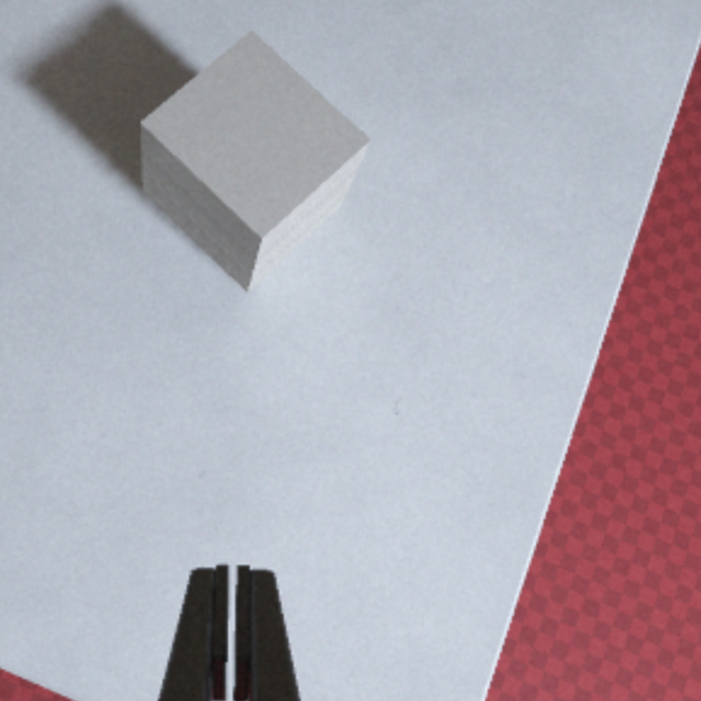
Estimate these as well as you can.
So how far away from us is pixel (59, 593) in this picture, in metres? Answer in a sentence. Pixel (59, 593) lies at roughly 0.273 m from the camera.
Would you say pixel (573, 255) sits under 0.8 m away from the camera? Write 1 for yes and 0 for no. 1
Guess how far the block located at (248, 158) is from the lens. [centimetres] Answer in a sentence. The block located at (248, 158) lies at roughly 28.9 cm from the camera.
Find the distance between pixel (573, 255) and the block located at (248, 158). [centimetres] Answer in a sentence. The distance from pixel (573, 255) to the block located at (248, 158) is 14.8 cm.
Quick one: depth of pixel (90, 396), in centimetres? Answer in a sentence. Looking through the camera, pixel (90, 396) is about 29.7 cm away.
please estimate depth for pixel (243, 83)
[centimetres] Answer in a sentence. The range from the camera to pixel (243, 83) is 29.7 cm.
